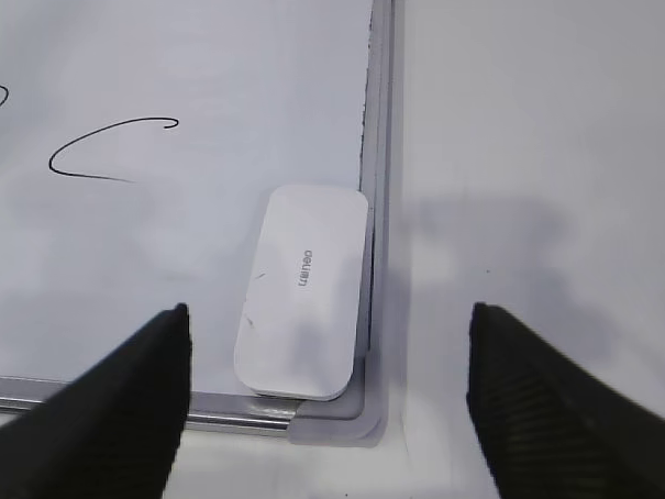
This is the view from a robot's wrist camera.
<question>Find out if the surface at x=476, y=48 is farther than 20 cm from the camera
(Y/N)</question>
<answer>Y.</answer>
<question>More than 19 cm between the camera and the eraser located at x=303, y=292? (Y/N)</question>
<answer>Y.</answer>
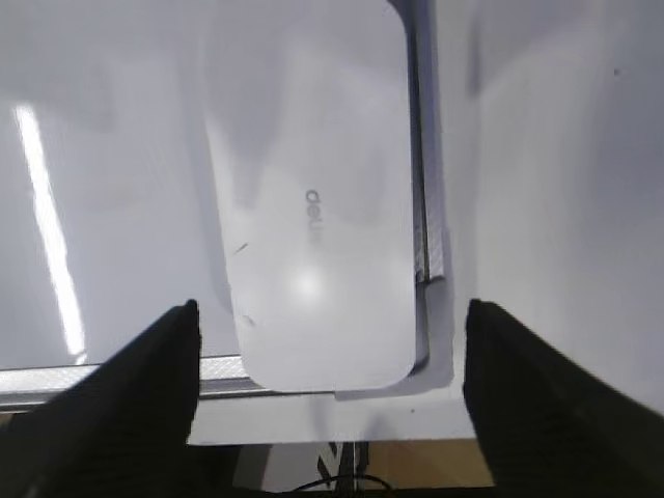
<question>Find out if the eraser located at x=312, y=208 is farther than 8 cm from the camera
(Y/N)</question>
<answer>Y.</answer>
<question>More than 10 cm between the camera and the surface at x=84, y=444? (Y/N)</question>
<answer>N.</answer>
